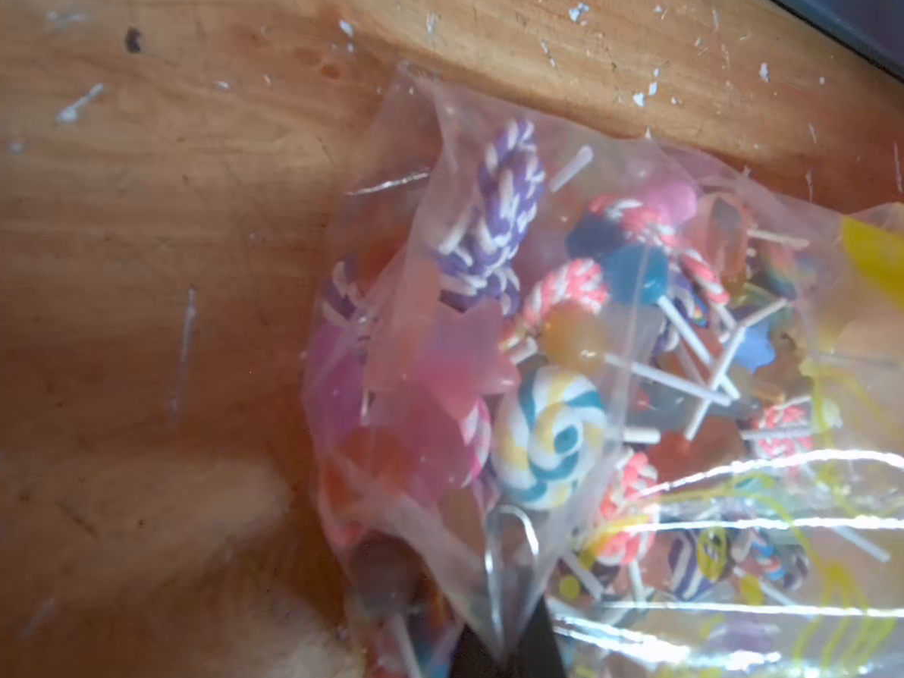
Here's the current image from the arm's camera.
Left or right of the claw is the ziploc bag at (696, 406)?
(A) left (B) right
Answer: (B)
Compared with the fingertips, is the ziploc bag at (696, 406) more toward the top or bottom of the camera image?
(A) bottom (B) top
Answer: (B)
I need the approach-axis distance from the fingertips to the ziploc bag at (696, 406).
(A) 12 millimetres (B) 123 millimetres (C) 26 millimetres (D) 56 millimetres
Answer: (C)
